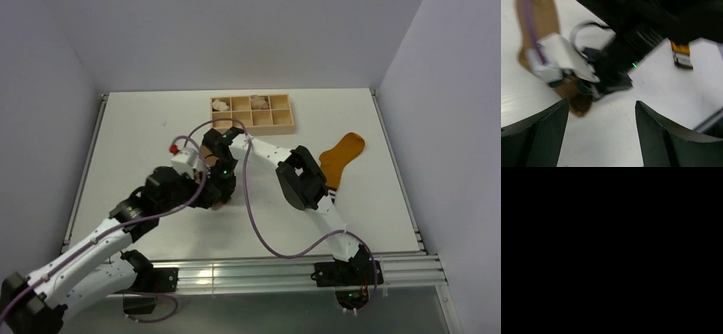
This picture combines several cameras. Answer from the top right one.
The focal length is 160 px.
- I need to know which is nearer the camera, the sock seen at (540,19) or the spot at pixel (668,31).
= spot at pixel (668,31)
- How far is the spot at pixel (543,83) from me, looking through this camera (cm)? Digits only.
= 29.8
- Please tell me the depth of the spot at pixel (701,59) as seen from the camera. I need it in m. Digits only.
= 0.599
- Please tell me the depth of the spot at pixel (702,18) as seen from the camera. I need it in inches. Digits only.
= 5.4
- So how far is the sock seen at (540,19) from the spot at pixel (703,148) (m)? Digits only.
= 0.353
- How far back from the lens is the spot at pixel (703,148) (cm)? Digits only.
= 4.5
